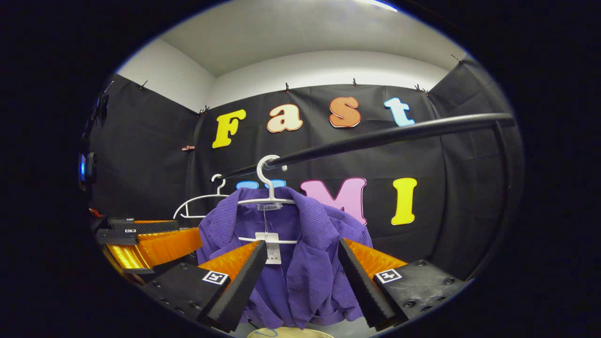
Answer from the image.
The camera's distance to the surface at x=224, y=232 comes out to 22 centimetres.
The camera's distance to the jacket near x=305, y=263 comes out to 22 centimetres.
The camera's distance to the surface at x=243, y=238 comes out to 26 centimetres.
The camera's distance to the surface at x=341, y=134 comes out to 76 centimetres.
